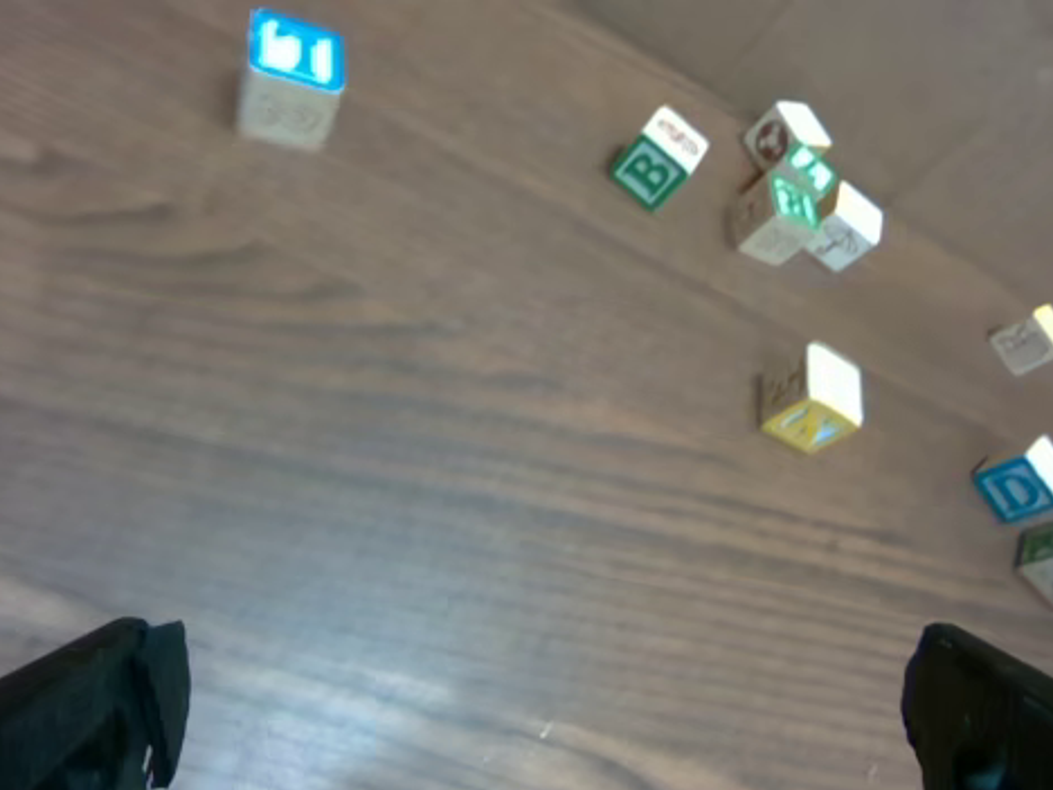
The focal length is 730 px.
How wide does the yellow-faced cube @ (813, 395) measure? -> Edge to edge, the yellow-faced cube @ (813, 395) spans 4.8 centimeters.
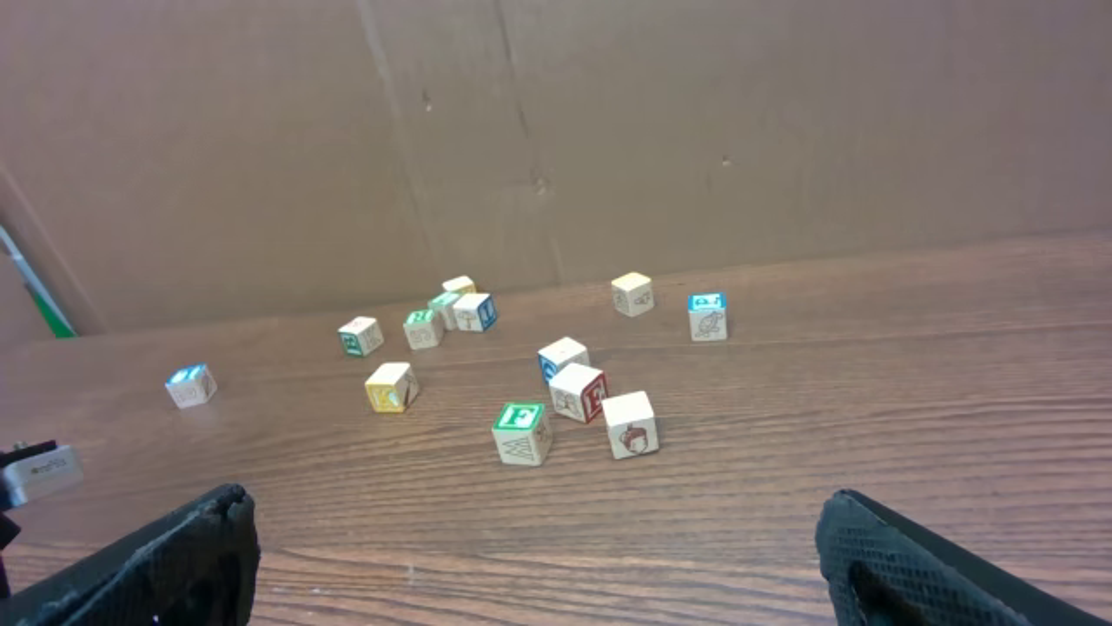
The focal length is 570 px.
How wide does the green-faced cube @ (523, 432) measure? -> Edge to edge, the green-faced cube @ (523, 432) spans 3.9 centimeters.
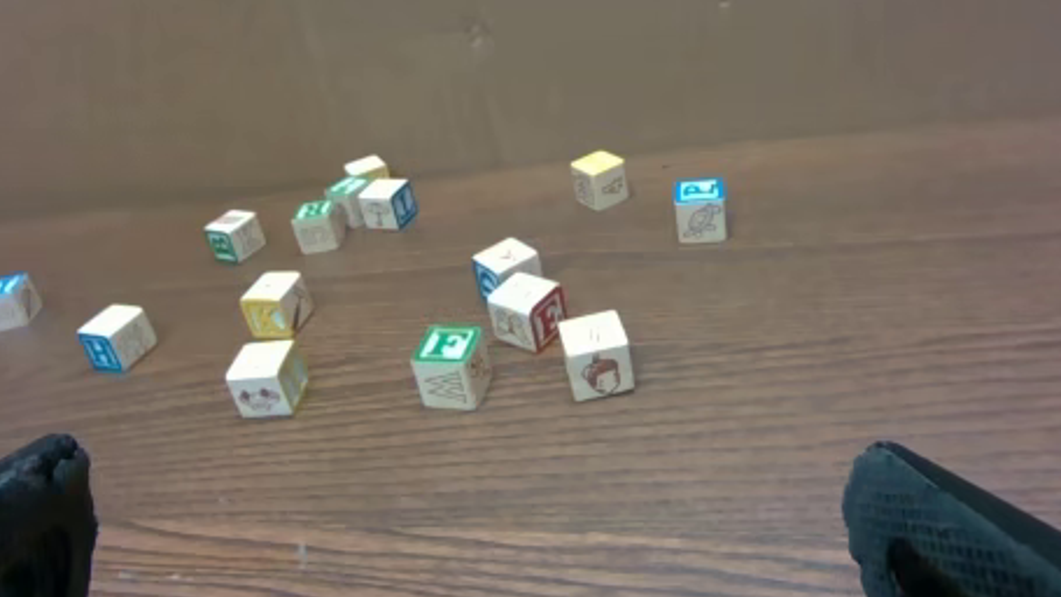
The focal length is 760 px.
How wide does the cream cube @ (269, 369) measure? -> Edge to edge, the cream cube @ (269, 369) spans 4.2 centimeters.
